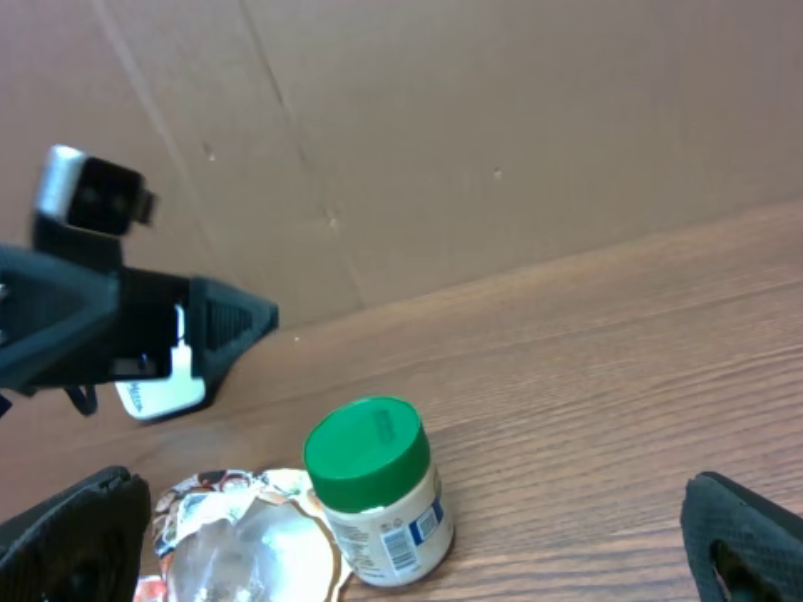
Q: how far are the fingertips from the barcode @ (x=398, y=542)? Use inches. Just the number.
8.2
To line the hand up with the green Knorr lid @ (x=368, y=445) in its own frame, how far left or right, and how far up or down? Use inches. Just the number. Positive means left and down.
(1.2, 4.6)
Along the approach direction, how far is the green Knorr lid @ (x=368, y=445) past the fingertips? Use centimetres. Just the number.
15.4
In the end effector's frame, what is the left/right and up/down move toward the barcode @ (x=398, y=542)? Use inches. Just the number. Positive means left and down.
(0.6, 6.3)
